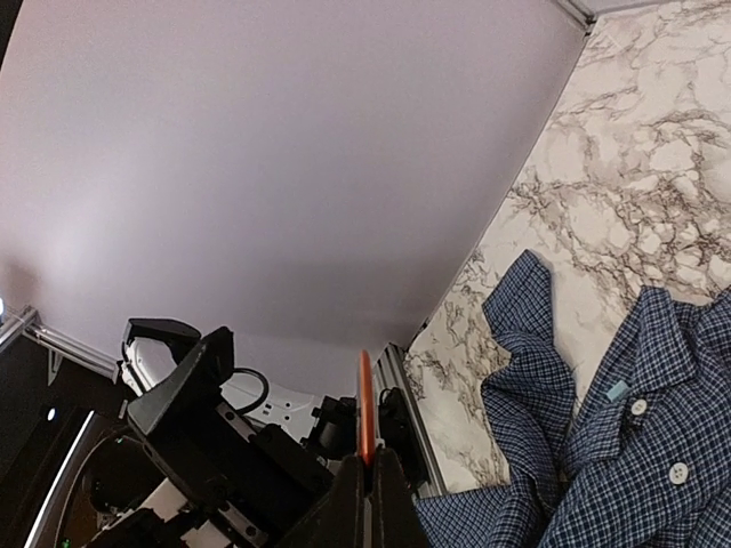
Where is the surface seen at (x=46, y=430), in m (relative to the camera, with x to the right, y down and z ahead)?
(-3.634, 1.870, 3.356)

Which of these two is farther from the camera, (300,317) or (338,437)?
(300,317)

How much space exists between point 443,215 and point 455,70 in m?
0.247

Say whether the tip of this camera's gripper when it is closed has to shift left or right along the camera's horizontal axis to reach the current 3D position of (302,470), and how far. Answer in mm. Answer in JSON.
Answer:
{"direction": "left", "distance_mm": 32}

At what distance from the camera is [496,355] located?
461mm

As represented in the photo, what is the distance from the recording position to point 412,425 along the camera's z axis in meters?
0.556

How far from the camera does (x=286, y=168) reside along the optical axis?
0.600 meters

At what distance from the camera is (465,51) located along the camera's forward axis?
557 mm

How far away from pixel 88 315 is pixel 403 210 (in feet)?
2.104

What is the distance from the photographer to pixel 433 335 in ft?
2.046

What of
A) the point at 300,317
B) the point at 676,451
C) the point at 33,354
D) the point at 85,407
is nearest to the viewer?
the point at 676,451

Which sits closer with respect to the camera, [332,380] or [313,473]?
[313,473]

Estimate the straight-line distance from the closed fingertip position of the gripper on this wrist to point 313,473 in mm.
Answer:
129

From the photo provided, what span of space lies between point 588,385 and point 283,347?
1.808 feet

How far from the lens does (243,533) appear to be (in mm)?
166

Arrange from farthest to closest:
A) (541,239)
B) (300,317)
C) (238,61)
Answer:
(300,317), (238,61), (541,239)

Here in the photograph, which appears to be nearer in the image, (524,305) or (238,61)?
(524,305)

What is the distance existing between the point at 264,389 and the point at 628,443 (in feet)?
1.378

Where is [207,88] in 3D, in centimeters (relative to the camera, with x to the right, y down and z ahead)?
(-22.9, -28.1, 53.2)

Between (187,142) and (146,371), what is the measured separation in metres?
0.361

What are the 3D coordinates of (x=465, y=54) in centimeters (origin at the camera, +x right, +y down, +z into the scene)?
(17.8, -35.4, 55.9)

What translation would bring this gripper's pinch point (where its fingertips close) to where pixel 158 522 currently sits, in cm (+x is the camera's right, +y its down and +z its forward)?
(-10.0, 7.4, 5.8)

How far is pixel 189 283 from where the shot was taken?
2.158 feet

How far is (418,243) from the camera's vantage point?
67.7cm

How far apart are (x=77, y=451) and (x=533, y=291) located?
4981 mm

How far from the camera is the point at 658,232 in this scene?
0.297 m

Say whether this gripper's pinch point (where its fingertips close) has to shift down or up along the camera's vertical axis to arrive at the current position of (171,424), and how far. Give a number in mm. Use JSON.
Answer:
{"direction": "down", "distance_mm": 29}
